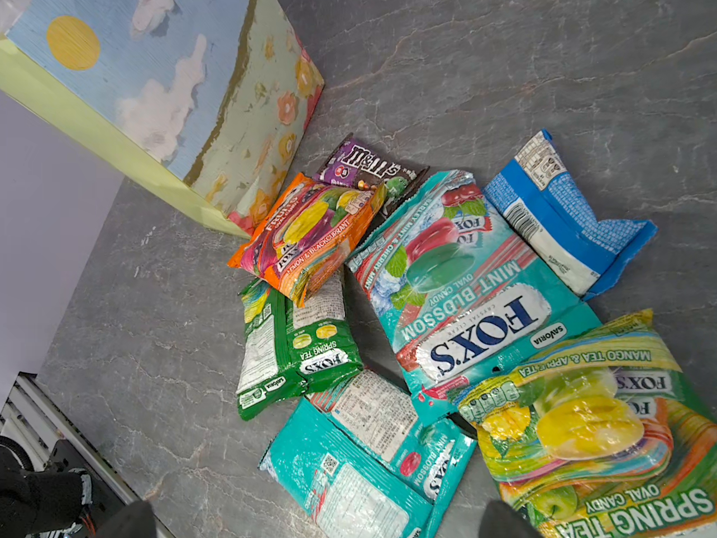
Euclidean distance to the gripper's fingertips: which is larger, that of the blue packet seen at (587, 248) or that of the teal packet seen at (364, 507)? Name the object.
blue packet
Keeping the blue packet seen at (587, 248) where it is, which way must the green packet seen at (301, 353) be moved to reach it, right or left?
right
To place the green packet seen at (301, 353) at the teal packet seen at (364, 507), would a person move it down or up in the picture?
down
